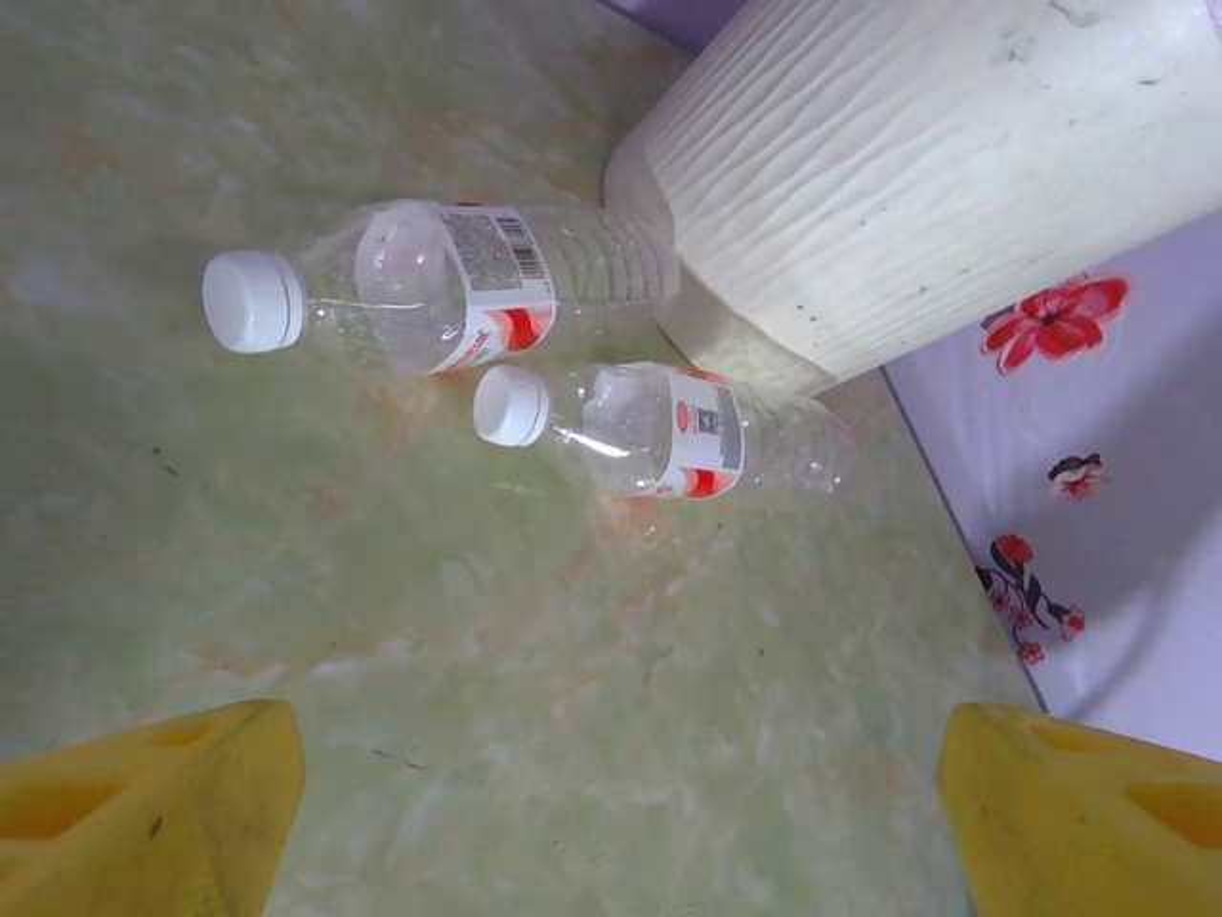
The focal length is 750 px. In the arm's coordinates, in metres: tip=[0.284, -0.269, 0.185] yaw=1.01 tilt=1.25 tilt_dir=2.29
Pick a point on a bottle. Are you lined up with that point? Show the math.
Bottle: pixel (430, 287)
Going straight down, the gripper lands at: (197, 842)
Offset right in the image ≈ 0.004 m
Offset up in the image ≈ 0.170 m
Image right, in the arm's axes = (cos(yaw), sin(yaw)) = (cos(1.01), sin(1.01)) = (0.532, 0.847)
Image up, in the arm's axes = (-sin(yaw), cos(yaw)) = (-0.847, 0.532)
Move = offset right * image right + offset up * image up = 0.004 * (0.532, 0.847) + 0.170 * (-0.847, 0.532) = (-0.142, 0.094) m
Target = tip + move = (0.284, -0.269) + (-0.142, 0.094) = (0.142, -0.175) m
Length of the move = sqrt((-0.142)^2 + 0.094^2) = 0.170 m
Lined up (within 0.02 m)? 0.170 >= 0.02, so no
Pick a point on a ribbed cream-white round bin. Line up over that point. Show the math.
Ribbed cream-white round bin: pixel (871, 172)
Going straight down, the gripper lands at: (197, 842)
Offset right in the image ≈ 0.156 m
Offset up in the image ≈ 0.281 m
Image right, in the arm's axes = (cos(yaw), sin(yaw)) = (cos(1.01), sin(1.01)) = (0.532, 0.847)
Image up, in the arm's axes = (-sin(yaw), cos(yaw)) = (-0.847, 0.532)
Move = offset right * image right + offset up * image up = 0.156 * (0.532, 0.847) + 0.281 * (-0.847, 0.532) = (-0.155, 0.282) m
Target = tip + move = (0.284, -0.269) + (-0.155, 0.282) = (0.129, 0.013) m
Length of the move = sqrt((-0.155)^2 + 0.282^2) = 0.322 m
Lined up before the move (within 0.02 m)? 0.322 >= 0.02, so no
